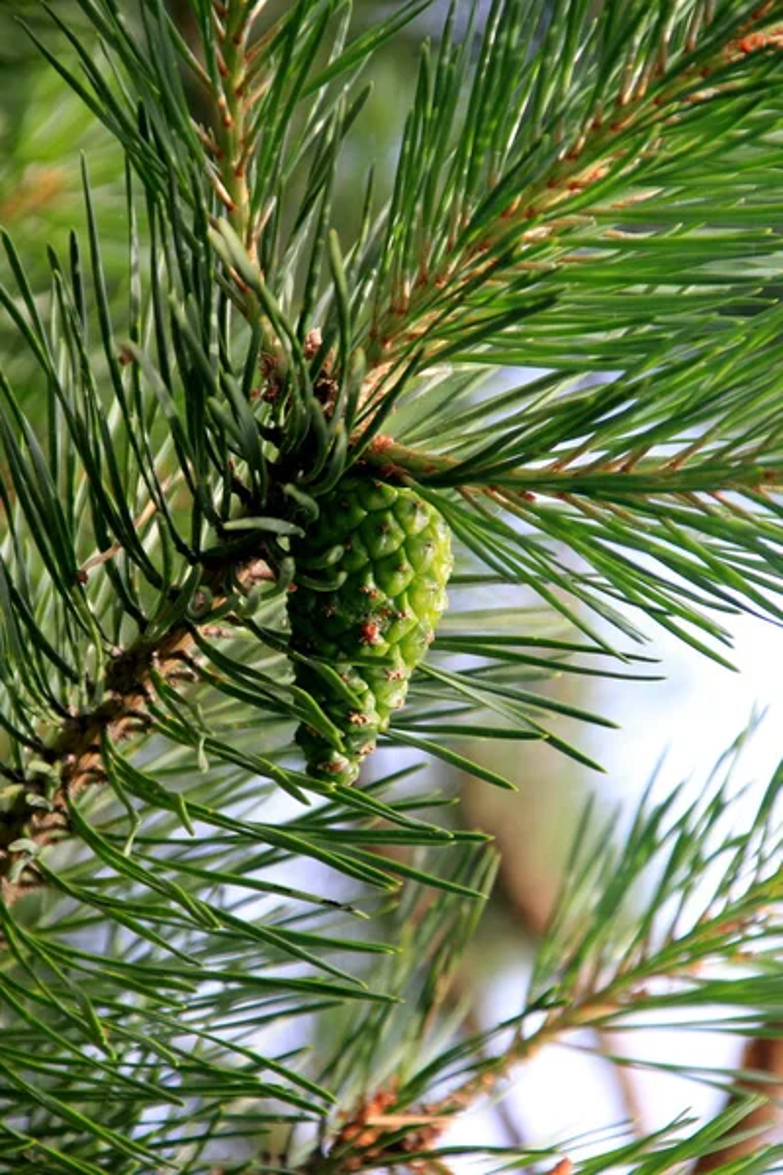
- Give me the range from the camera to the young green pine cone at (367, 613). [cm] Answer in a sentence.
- The scene depth at the young green pine cone at (367, 613) is 31.0 centimeters.
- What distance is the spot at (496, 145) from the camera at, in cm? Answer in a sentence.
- From the viewpoint of this photo, the spot at (496, 145) is 30.2 centimeters away.
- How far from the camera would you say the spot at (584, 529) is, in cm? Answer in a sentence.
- The picture puts the spot at (584, 529) at a depth of 31.3 centimeters.
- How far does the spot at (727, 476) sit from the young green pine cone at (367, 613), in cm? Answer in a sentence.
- The distance separating the young green pine cone at (367, 613) and the spot at (727, 476) is roughly 5.5 centimeters.
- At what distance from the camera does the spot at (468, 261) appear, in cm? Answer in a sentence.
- Measured from the camera, the spot at (468, 261) is 30.9 centimeters away.
